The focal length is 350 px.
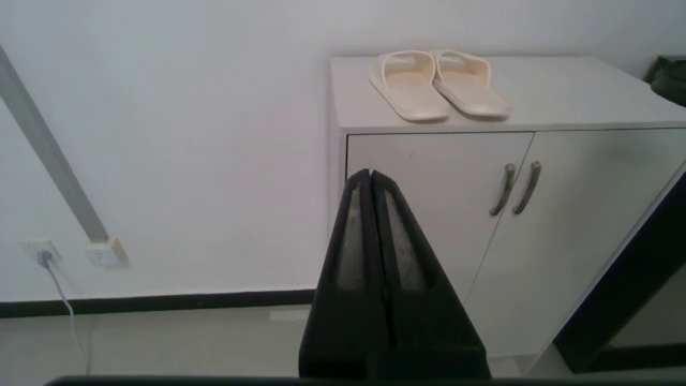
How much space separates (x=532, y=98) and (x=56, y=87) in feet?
2.45

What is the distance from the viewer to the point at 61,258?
80.6 cm

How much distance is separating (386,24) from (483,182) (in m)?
0.32

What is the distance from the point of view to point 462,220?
497 millimetres

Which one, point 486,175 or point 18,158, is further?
point 18,158

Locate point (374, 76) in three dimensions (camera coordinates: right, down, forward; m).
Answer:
(0.044, -0.160, 0.468)

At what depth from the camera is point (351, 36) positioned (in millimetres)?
582

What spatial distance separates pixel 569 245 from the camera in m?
0.55

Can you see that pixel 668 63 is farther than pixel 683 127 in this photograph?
Yes

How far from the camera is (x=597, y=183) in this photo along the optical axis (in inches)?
18.87

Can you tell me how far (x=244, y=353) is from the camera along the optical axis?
0.89 meters

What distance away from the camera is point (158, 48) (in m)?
0.56

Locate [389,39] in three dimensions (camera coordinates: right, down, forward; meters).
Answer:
(0.081, -0.267, 0.592)

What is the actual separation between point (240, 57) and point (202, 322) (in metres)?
0.69

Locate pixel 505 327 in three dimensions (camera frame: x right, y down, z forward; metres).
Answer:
(0.332, 0.266, 0.706)

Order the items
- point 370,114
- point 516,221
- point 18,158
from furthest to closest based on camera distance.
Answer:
1. point 18,158
2. point 516,221
3. point 370,114

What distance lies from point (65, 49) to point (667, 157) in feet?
2.93

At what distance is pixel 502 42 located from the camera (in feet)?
2.03

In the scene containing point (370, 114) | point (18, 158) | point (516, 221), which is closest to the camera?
point (370, 114)

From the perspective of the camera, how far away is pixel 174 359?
866 millimetres

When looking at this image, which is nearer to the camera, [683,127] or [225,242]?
[683,127]

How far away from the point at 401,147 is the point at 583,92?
31.0 centimetres

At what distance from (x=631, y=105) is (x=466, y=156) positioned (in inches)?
10.13
